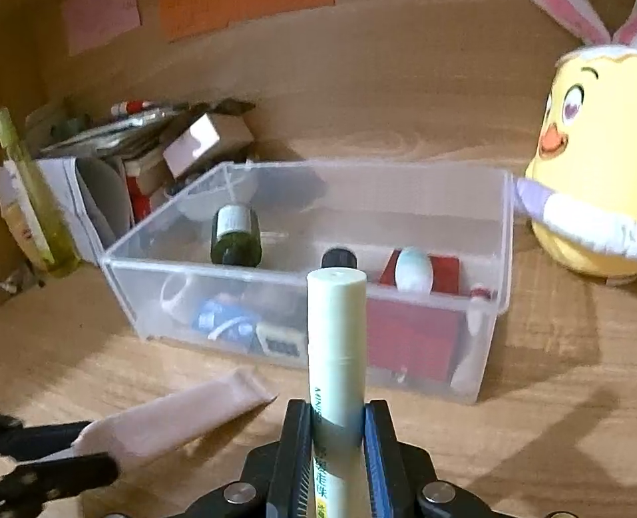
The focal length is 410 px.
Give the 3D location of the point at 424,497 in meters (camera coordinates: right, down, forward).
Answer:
(0.021, 0.047, 0.070)

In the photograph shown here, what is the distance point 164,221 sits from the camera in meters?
0.313

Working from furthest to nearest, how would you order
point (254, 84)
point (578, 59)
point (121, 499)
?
point (254, 84)
point (578, 59)
point (121, 499)

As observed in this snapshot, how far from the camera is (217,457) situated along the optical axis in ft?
0.665

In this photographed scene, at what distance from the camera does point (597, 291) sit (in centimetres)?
26.0

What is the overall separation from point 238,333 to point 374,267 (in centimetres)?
12.8

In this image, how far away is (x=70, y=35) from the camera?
44.6cm

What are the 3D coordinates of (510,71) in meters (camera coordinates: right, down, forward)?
(0.175, -0.181, 0.327)

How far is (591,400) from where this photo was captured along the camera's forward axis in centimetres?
18.6

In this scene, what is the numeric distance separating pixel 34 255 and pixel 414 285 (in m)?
0.461

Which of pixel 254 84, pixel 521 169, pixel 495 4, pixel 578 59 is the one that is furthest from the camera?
pixel 254 84

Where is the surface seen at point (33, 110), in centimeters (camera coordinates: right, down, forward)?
(-43.7, -24.5, 49.5)

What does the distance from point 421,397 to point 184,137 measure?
0.341 meters

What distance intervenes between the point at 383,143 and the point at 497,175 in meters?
0.158

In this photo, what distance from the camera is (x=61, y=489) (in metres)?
0.137

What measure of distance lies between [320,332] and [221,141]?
1.098ft

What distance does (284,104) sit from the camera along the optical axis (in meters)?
0.426

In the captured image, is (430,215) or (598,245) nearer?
(598,245)

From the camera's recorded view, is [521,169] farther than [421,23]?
Yes

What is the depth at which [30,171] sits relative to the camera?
0.376 metres

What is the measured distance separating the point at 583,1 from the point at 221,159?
38.8 centimetres

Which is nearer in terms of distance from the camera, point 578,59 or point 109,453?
point 109,453

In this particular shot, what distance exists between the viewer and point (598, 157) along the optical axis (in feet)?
0.691
